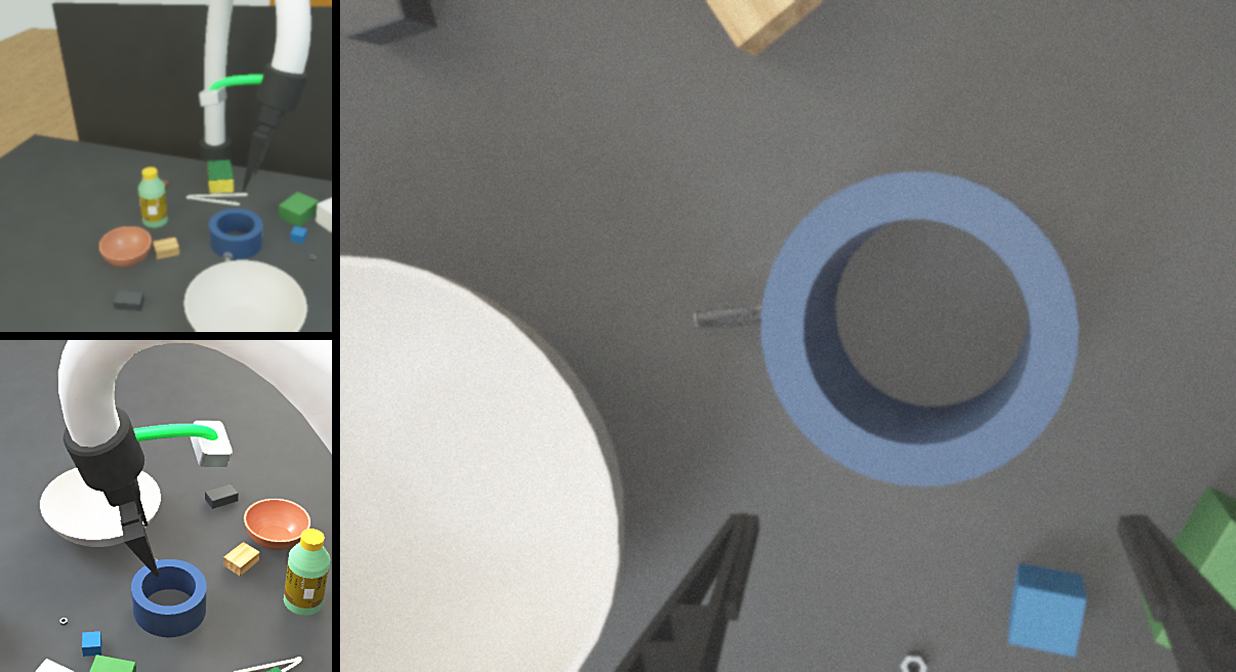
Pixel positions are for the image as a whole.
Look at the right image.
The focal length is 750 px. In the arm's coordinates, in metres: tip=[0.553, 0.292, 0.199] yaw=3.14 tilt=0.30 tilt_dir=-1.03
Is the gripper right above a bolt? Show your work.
Bolt: pixel (728, 316)
Going straight down, the gripper lands at: (973, 372)
Gap right in the picture ~ -0.096 m
Gap up in the picture ~ 0.022 m
Picture right, in the arm's axes = (cos(yaw), sin(yaw)) = (cos(3.14), sin(3.14)) = (-1.000, 0.002)
Picture up, in the arm's axes = (-sin(yaw), cos(yaw)) = (-0.002, -1.000)
Move = gap right * picture right + gap up * picture up = -0.096 * (-1.000, 0.002) + 0.022 * (-0.002, -1.000) = (0.096, -0.022) m
Target = tip + move = (0.553, 0.292) + (0.096, -0.022) = (0.649, 0.270) m
Length of the move = sqrt(0.096**2 + (-0.022)**2) = 0.098 m
Lined up (within 0.02 m)? 0.098 >= 0.02, so no
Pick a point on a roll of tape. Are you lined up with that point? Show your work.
Roll of tape: pixel (877, 416)
Going straight down, the gripper lands at: (973, 372)
Gap right in the picture ~ -0.034 m
Gap up in the picture ~ -0.011 m
Picture right, in the arm's axes = (cos(yaw), sin(yaw)) = (cos(3.14), sin(3.14)) = (-1.000, 0.002)
Picture up, in the arm's axes = (-sin(yaw), cos(yaw)) = (-0.002, -1.000)
Move = gap right * picture right + gap up * picture up = -0.034 * (-1.000, 0.002) + (-0.011) * (-0.002, -1.000) = (0.034, 0.011) m
Target = tip + move = (0.553, 0.292) + (0.034, 0.011) = (0.587, 0.303) m
Length of the move = sqrt(0.034**2 + 0.011**2) = 0.036 m
Lined up (within 0.02 m)? 0.036 >= 0.02, so no
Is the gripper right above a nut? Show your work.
Nut: pixel (917, 658)
Going straight down, the gripper lands at: (973, 372)
Gap right in the picture ~ -0.021 m
Gap up in the picture ~ -0.124 m
Picture right, in the arm's axes = (cos(yaw), sin(yaw)) = (cos(3.14), sin(3.14)) = (-1.000, 0.002)
Picture up, in the arm's axes = (-sin(yaw), cos(yaw)) = (-0.002, -1.000)
Move = gap right * picture right + gap up * picture up = -0.021 * (-1.000, 0.002) + (-0.124) * (-0.002, -1.000) = (0.021, 0.124) m
Target = tip + move = (0.553, 0.292) + (0.021, 0.124) = (0.574, 0.416) m
Length of the move = sqrt(0.021**2 + 0.124**2) = 0.126 m
Lined up (within 0.02 m)? 0.126 >= 0.02, so no
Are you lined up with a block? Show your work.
Block: pixel (1047, 609)
Going straight down, the gripper lands at: (973, 372)
Gap right in the picture ~ 0.031 m
Gap up in the picture ~ -0.088 m
Picture right, in the arm's axes = (cos(yaw), sin(yaw)) = (cos(3.14), sin(3.14)) = (-1.000, 0.002)
Picture up, in the arm's axes = (-sin(yaw), cos(yaw)) = (-0.002, -1.000)
Move = gap right * picture right + gap up * picture up = 0.031 * (-1.000, 0.002) + (-0.088) * (-0.002, -1.000) = (-0.031, 0.088) m
Target = tip + move = (0.553, 0.292) + (-0.031, 0.088) = (0.522, 0.380) m
Length of the move = sqrt((-0.031)**2 + 0.088**2) = 0.093 m
Lined up (within 0.02 m)? 0.093 >= 0.02, so no
